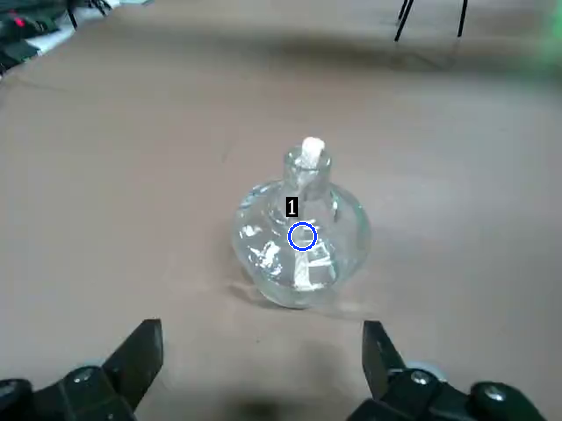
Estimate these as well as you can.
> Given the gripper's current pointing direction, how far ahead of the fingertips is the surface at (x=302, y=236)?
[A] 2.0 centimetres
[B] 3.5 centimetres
[B]
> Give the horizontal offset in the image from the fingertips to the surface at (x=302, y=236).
Right: 1.9 centimetres.
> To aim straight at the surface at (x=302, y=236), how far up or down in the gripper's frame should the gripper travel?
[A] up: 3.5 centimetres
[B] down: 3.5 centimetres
[A]
